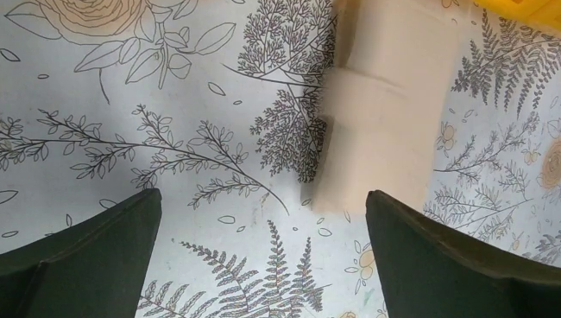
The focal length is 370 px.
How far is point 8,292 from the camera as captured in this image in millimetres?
61

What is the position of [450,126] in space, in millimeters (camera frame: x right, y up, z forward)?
(108, 21, 237)

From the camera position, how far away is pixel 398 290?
0.116 metres

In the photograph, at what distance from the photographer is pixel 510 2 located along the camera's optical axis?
0.184 metres

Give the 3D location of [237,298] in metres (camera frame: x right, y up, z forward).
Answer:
(-0.021, -0.068, 0.183)

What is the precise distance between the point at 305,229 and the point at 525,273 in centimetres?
13.0

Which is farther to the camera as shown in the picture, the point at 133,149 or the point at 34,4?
the point at 133,149

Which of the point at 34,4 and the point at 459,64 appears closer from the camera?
the point at 34,4

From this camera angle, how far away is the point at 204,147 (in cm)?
15.7

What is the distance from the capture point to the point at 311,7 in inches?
6.58

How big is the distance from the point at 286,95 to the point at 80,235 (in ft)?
0.350

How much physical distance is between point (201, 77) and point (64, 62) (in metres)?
0.049

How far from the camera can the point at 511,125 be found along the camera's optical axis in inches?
10.75

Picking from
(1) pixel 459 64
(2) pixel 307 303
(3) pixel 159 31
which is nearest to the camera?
(3) pixel 159 31

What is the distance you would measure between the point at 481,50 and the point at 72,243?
247mm

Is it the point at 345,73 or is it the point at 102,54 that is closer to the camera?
the point at 102,54

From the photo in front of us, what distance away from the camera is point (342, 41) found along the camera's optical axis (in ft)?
0.586

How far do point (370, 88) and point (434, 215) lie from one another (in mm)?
116

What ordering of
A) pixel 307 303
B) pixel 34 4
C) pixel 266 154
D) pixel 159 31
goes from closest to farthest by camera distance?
1. pixel 34 4
2. pixel 159 31
3. pixel 266 154
4. pixel 307 303

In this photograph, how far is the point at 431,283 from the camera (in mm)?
94

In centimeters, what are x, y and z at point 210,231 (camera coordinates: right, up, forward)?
(-3.2, -3.2, 16.7)

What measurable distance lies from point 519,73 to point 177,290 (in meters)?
0.264

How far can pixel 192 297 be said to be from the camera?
170mm
